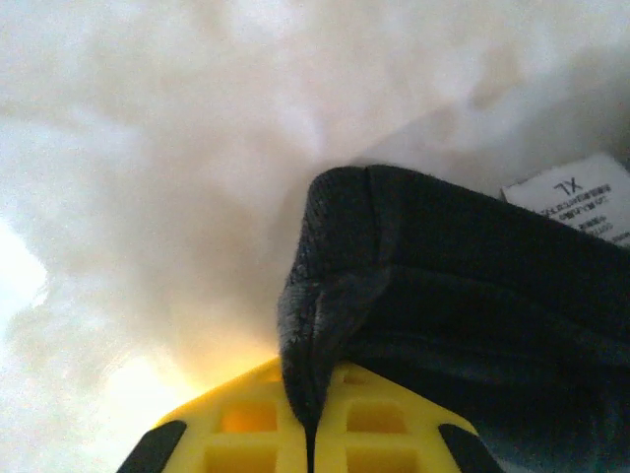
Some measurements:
The point at (517, 418) and the point at (90, 249) differ in depth, and the closer of them is the point at (90, 249).
The actual distance between the point at (448, 100) and the point at (485, 85) is close to 0.9 centimeters.
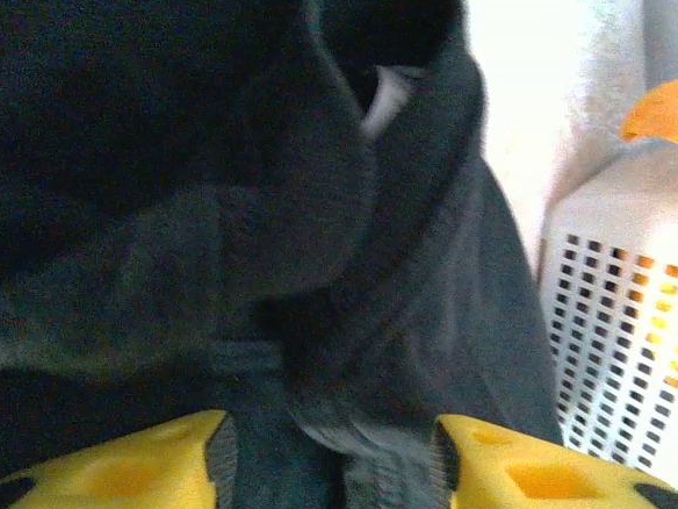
The point at (653, 92) and the point at (464, 436) differ in depth, and the closer of them is the point at (464, 436).
The actual distance between the point at (577, 310) and the point at (105, 37) is close to 29.3 centimeters.
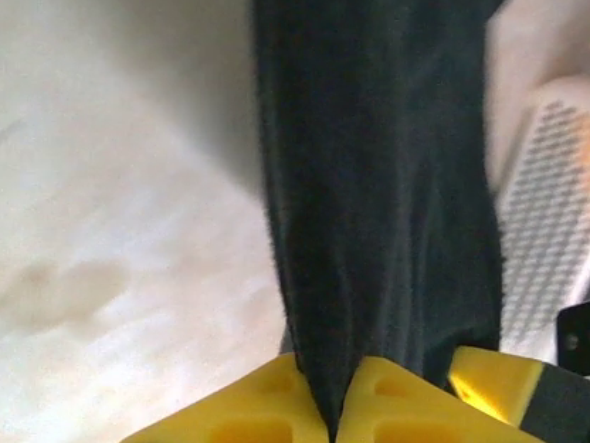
The point at (64, 234) and the point at (433, 75) differ in depth, and the closer of them is the point at (64, 234).
The actual distance between the point at (433, 75) and the point at (155, 375) is close to 18.3 centimeters.
